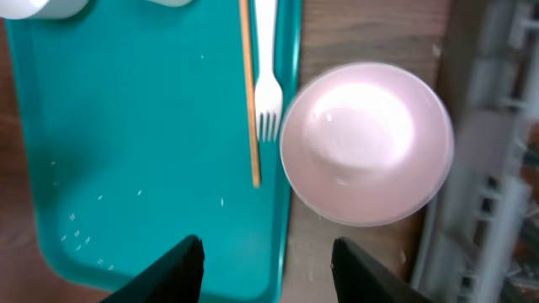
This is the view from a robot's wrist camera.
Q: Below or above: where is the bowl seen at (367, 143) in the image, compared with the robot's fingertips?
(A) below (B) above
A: (B)
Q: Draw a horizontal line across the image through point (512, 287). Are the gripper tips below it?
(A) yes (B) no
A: (B)
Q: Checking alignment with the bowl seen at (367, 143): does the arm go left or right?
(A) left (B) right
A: (B)
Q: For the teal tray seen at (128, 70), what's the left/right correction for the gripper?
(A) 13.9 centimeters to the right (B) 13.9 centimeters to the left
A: (B)
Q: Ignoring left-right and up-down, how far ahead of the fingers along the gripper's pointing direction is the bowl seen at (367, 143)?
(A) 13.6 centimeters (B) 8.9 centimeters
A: (A)
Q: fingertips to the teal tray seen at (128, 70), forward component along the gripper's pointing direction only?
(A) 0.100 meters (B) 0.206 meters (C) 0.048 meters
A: (B)
